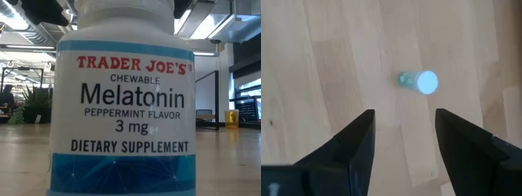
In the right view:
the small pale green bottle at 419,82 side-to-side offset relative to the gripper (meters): 0.029 right
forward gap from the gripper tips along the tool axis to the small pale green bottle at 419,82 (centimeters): 13.0
